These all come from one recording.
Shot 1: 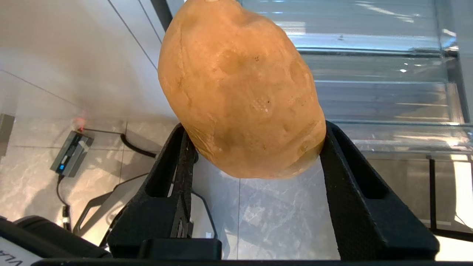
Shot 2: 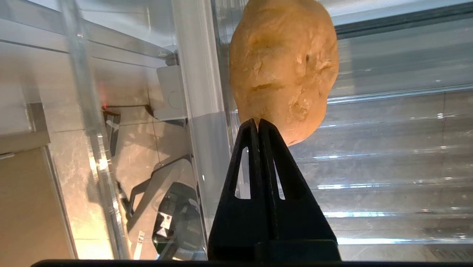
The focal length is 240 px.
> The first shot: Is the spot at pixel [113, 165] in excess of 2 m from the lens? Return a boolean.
false
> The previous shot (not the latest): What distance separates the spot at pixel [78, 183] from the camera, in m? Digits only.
1.22
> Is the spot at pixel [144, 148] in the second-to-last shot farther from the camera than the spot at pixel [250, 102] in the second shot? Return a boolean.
true
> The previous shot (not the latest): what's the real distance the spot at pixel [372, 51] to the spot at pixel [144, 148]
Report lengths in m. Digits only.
1.10
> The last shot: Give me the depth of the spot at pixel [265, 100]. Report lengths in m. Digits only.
0.12
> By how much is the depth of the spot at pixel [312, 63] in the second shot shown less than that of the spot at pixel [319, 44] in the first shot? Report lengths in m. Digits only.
0.33
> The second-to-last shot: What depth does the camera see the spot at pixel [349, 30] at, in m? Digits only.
0.44
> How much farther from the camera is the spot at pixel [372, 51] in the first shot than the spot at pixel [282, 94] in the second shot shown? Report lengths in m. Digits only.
0.34
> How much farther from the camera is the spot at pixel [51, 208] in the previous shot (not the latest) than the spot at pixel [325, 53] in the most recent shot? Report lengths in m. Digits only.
1.08
